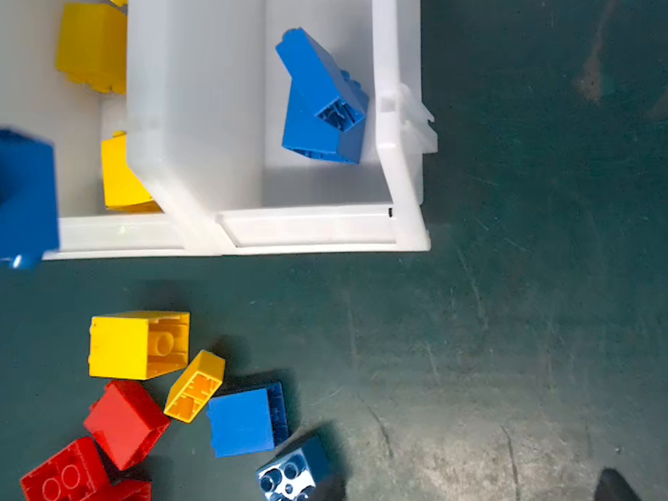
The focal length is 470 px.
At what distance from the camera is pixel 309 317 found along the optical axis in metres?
0.296

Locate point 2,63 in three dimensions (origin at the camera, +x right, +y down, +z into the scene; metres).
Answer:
(-0.176, -0.098, 0.316)

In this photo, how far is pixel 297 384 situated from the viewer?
11.74 inches

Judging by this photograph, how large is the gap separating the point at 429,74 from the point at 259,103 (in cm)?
10.7

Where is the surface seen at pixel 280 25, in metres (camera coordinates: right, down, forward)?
(-0.029, -0.131, 0.308)

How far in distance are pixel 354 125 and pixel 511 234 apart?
4.01 inches

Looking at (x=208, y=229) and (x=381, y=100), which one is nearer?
(x=381, y=100)

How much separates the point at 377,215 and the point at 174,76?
0.115 metres

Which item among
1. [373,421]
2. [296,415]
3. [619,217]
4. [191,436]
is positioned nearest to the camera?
[619,217]

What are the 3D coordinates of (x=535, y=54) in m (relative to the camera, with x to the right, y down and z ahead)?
(0.112, -0.103, 0.242)

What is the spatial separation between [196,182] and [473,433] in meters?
0.191

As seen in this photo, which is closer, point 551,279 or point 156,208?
point 551,279

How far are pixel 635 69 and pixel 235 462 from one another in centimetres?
31.4

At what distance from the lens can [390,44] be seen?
198mm

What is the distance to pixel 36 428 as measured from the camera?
377 mm

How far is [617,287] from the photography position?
8.69 inches

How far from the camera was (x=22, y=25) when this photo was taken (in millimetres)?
324

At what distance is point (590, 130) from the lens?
8.99 inches

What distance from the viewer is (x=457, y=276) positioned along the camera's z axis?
0.258m

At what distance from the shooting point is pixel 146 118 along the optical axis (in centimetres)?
24.6

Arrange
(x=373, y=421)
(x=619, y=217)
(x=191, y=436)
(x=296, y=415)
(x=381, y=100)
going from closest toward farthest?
(x=381, y=100)
(x=619, y=217)
(x=373, y=421)
(x=296, y=415)
(x=191, y=436)

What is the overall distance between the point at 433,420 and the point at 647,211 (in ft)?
0.518

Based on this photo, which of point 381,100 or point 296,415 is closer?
point 381,100
